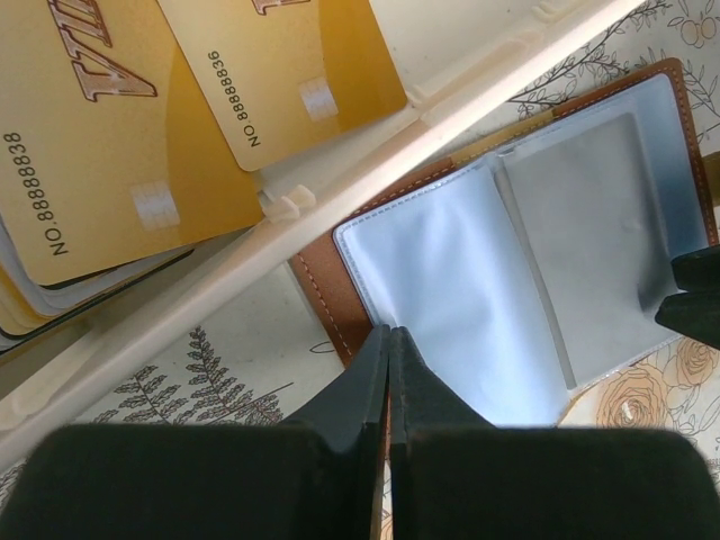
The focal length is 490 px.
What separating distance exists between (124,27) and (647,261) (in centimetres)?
17.8

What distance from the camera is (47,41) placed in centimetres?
10.4

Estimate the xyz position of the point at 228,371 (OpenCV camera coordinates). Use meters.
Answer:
(-0.037, 0.029, 0.142)

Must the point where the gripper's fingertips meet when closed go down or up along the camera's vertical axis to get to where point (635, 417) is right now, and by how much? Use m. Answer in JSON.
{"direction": "down", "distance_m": 0.041}

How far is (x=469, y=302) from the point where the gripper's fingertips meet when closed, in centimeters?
2.8

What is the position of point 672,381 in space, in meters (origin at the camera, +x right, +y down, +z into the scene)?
(0.134, 0.048, 0.195)

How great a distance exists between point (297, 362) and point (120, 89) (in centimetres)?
8.4

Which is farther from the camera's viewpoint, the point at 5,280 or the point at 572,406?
the point at 572,406

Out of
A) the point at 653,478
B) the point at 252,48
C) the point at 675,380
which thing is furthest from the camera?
the point at 675,380

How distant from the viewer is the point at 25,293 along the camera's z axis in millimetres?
100

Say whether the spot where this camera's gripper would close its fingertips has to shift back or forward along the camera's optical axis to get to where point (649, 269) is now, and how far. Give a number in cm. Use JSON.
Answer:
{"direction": "forward", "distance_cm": 2.4}

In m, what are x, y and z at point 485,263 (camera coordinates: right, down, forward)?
(0.040, -0.002, 0.152)

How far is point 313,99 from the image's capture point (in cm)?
13.3

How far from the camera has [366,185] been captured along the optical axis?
0.07 m

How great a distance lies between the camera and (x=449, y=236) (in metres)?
0.15

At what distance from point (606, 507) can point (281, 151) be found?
0.12 meters

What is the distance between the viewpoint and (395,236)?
0.477 ft

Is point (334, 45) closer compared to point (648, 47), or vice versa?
point (334, 45)

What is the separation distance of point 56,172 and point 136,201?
15mm

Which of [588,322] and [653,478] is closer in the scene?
[653,478]

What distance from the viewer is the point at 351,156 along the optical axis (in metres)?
0.14

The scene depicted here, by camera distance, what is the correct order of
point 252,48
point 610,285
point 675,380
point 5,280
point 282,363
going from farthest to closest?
point 675,380
point 610,285
point 282,363
point 252,48
point 5,280

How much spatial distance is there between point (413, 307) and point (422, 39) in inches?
3.20

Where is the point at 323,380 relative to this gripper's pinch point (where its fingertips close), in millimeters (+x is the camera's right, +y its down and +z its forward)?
(-21, 14, 2)

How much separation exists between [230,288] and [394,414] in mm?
38

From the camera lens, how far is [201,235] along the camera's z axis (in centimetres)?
11.9

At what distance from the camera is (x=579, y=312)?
167 millimetres
